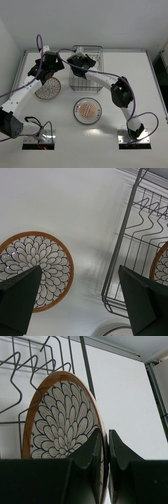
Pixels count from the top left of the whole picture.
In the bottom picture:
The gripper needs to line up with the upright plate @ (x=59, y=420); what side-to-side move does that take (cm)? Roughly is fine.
It's 6 centimetres left.
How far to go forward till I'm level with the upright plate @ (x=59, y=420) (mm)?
Around 45 millimetres forward.
